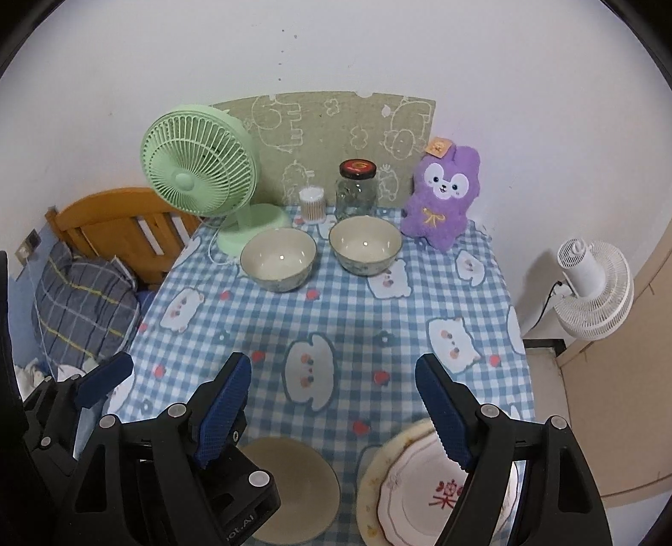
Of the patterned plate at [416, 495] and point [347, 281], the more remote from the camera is point [347, 281].
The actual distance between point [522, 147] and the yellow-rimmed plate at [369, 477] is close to 67.1 centimetres.
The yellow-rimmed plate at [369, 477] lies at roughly 22.4 centimetres from the camera.
